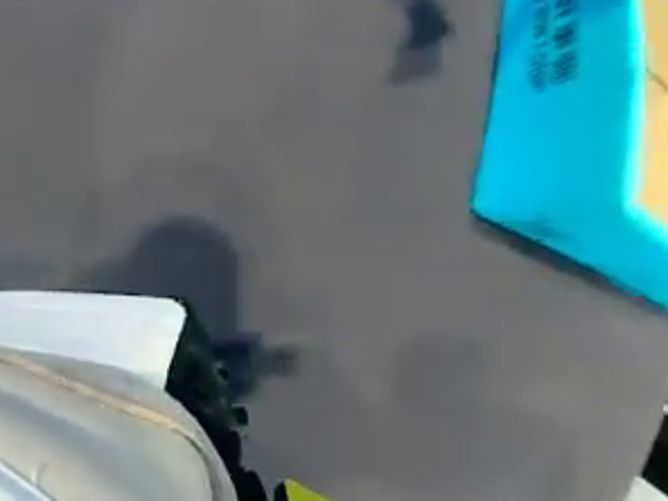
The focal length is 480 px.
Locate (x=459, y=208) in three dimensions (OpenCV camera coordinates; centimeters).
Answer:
(8.8, -3.0, 32.4)

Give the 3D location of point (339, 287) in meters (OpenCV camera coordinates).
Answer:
(0.004, 0.023, 0.302)

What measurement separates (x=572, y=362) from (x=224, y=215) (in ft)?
0.999

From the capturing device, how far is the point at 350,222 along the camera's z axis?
0.303 meters

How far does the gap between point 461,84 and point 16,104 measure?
0.299m

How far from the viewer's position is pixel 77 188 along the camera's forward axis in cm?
25.5

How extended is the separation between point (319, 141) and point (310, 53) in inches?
2.36

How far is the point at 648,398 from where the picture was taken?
15.84 inches

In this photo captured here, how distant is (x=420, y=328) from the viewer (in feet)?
1.050

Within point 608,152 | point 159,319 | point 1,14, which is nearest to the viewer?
point 159,319

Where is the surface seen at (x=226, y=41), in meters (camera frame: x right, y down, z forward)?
(-0.062, -0.134, 0.277)

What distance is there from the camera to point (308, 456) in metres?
0.302

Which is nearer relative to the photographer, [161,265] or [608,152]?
[608,152]

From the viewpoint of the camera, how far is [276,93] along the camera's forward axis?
0.940 ft

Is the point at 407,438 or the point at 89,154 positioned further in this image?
the point at 407,438

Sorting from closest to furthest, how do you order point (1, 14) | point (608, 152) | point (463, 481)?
point (608, 152) → point (1, 14) → point (463, 481)

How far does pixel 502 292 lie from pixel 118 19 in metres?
0.323

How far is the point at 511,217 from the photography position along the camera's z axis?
29.8 cm

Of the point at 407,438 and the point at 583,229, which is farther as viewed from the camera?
the point at 407,438

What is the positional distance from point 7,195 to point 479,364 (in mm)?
343

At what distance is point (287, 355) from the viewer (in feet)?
0.967

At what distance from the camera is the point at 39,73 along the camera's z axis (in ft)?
0.801

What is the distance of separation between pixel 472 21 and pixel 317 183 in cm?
18.3
